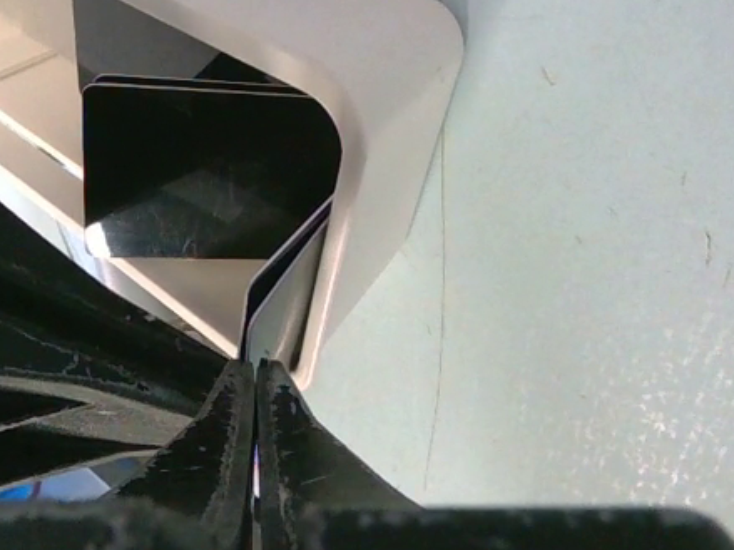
### Depth of the spot at pixel (423, 423) from the viewer? (in centimeters)
About 26.6 cm.

### distance camera the spot at pixel (169, 336)
(in centimeters)
About 15.4 cm.

### need distance the spot at pixel (527, 49) to the spot at pixel (191, 168)
(in centimeters)
About 8.6 cm.

